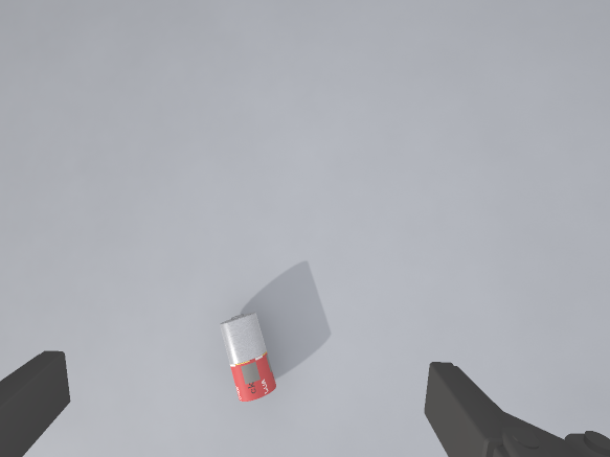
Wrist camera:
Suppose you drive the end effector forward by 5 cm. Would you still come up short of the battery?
yes
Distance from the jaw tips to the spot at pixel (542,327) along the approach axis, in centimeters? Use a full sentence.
The fingertips would come level with the spot at pixel (542,327) after a forward move of 9.3 cm.
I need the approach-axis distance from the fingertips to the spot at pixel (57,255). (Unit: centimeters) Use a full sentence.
In the pointing direction, the distance still to close between the jaws and the spot at pixel (57,255) is 18.0 cm.
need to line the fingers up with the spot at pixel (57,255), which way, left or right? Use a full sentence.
The spot at pixel (57,255) is positioned to the gripper's left.
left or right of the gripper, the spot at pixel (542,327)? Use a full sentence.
In this image, the spot at pixel (542,327) sits on the gripper's right.
